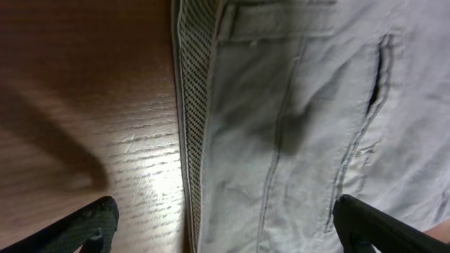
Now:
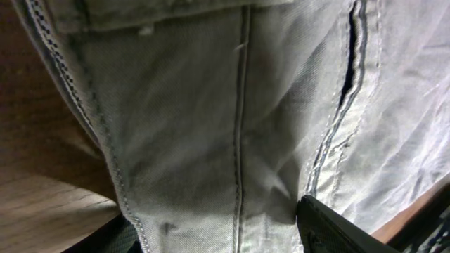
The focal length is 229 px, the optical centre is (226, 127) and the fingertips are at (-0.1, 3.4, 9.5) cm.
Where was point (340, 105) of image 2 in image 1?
[367, 113]
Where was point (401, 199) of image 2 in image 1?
[423, 216]
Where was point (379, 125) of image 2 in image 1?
[402, 139]
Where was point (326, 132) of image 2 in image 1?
[354, 133]
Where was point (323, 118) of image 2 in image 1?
[347, 118]
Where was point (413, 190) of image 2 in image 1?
[437, 212]
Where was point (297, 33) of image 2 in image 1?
[331, 54]
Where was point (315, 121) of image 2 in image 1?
[339, 117]
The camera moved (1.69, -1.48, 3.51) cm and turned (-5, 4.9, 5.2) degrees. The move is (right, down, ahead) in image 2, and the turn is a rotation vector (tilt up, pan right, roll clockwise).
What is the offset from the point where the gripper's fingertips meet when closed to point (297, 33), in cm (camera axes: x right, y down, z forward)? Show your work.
In image 1: (331, 54)
Lens distortion: small, but there's too little parallax to triangulate reliably
Depth by eye ≈ 7.7 cm
Right of the camera = (x − centre x) × depth ÷ focal length = (297 − 226) × 7.7 ÷ 229 = 2.4 cm
Down from the camera = (y − centre y) × depth ÷ focal length = (33 − 127) × 7.7 ÷ 229 = -3.2 cm
Offset = (right, down, depth) − fingertips = (2.4, -3.2, 7.7) − (-0.1, 3.4, 9.5) = (2.5, -6.6, -1.8) cm
Between the fingers? no
